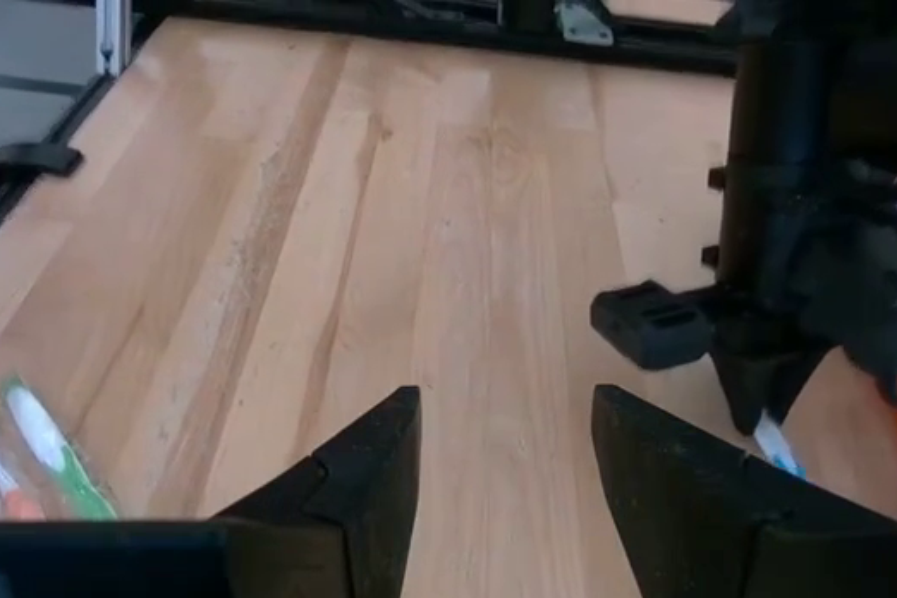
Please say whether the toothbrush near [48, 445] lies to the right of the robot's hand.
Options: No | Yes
No

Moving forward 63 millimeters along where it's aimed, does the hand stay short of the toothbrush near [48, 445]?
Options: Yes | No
Yes

